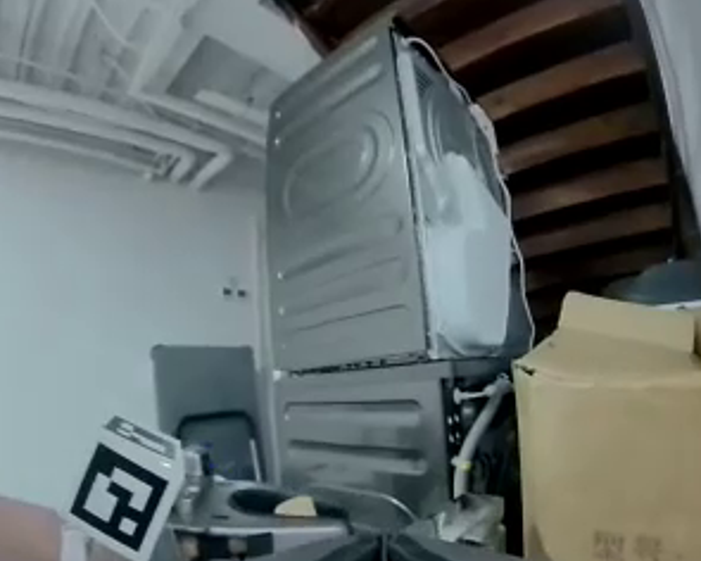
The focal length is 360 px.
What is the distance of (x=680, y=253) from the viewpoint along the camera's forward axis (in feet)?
4.991

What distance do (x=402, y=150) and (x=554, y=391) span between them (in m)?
0.609

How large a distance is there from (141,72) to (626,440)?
6.964ft

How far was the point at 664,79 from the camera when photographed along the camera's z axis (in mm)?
1191

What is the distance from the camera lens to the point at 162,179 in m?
2.284

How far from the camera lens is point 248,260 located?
102.32 inches

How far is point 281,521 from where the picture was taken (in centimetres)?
21.7

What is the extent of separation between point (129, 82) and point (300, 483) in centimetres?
226.7

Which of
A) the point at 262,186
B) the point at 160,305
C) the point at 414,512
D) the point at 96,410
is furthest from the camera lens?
the point at 262,186

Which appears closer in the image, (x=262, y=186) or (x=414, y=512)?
(x=414, y=512)

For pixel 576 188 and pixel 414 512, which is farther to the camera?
pixel 576 188

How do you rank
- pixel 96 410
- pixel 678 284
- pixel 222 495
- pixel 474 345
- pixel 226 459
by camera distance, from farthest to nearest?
pixel 226 459 > pixel 96 410 > pixel 678 284 > pixel 474 345 > pixel 222 495

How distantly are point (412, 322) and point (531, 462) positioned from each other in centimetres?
41.6

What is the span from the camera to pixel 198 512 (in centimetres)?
21.3

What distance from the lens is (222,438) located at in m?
1.907

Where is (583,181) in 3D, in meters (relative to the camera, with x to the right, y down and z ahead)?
(1.159, -0.547, 1.616)

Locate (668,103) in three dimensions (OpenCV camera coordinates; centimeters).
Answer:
(141.7, -90.5, 125.5)

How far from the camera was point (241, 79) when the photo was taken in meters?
2.006

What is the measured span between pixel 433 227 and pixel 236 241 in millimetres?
2115

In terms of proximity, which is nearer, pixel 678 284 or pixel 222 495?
pixel 222 495

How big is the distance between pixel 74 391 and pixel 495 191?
2083mm

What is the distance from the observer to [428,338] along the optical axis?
62.8 cm

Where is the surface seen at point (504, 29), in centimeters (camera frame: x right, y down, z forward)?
(59.4, -106.5, 130.2)
